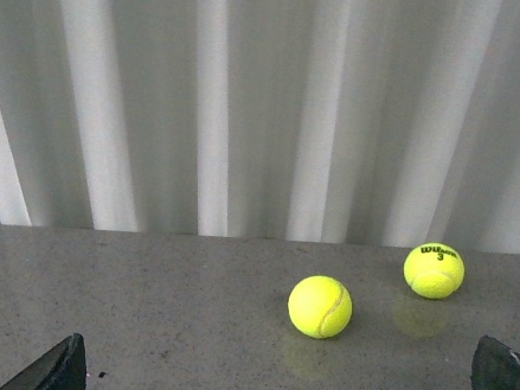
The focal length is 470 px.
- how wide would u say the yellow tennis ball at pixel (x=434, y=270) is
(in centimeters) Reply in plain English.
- The physical width of the yellow tennis ball at pixel (x=434, y=270) comes out to 6.6 centimetres.
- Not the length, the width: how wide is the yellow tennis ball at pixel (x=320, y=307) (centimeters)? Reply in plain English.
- The yellow tennis ball at pixel (x=320, y=307) is roughly 6.6 centimetres across.
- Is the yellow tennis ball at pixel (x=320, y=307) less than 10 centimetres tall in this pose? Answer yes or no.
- yes
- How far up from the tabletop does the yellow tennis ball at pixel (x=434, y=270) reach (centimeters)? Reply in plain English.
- The yellow tennis ball at pixel (x=434, y=270) rises 5.7 centimetres from the tabletop.
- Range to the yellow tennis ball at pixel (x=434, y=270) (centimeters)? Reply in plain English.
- From where the picture was taken, the yellow tennis ball at pixel (x=434, y=270) is about 55.3 centimetres away.
